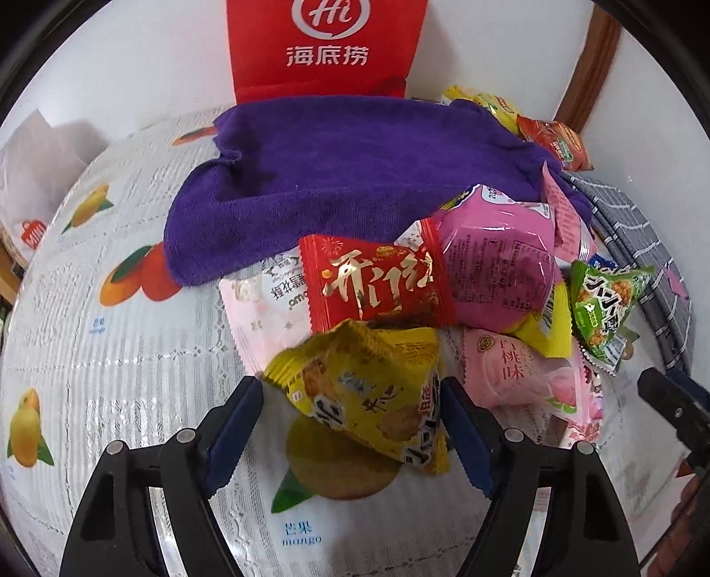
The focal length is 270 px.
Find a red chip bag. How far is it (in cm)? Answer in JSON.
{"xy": [353, 279], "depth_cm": 11.7}
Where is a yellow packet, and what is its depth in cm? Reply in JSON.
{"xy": [368, 383], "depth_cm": 8.9}
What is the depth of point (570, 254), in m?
0.137
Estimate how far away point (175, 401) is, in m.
0.109
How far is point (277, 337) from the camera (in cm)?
11.9
